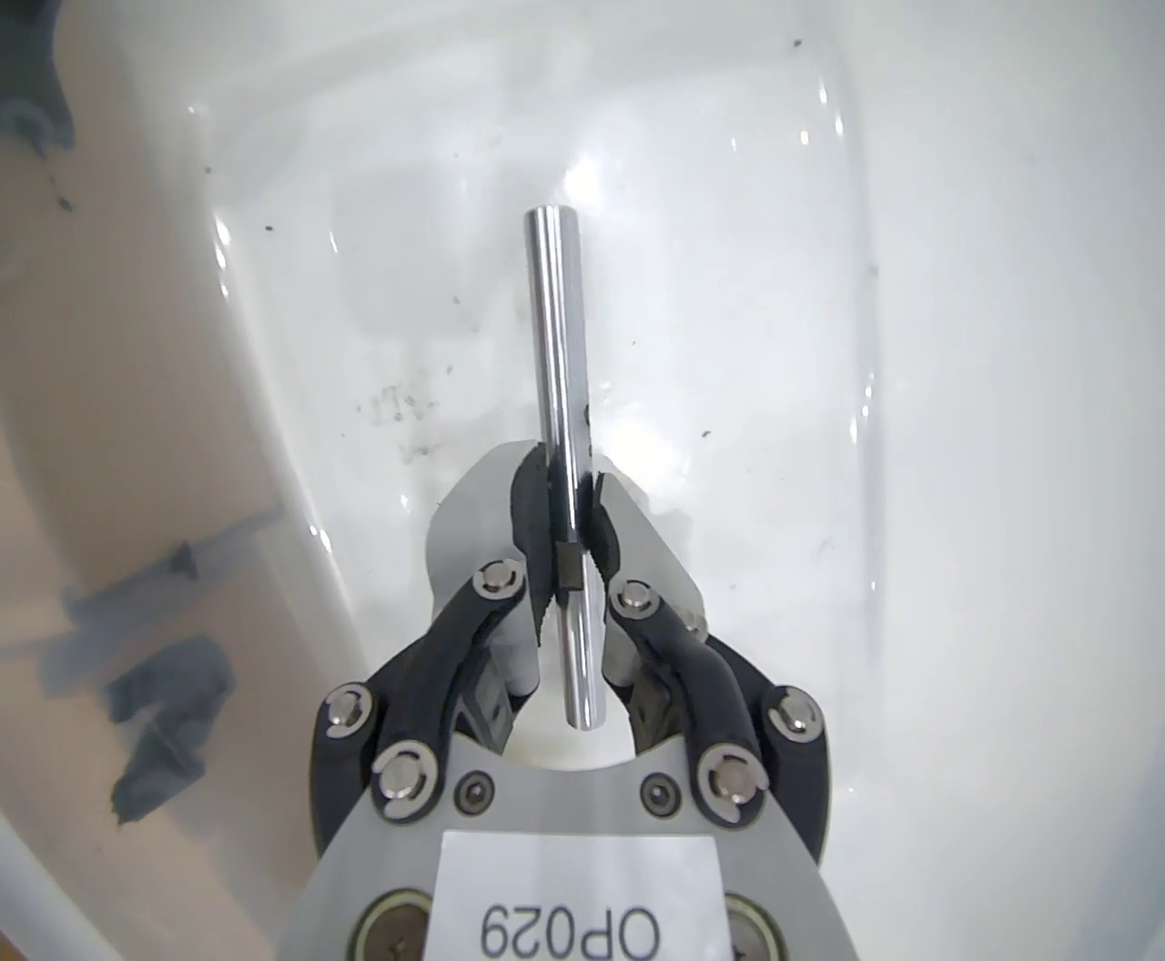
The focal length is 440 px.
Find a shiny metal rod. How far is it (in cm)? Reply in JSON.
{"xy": [555, 362], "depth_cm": 11.0}
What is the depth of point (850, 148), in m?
0.108
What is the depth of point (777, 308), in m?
0.119
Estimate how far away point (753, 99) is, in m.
0.106
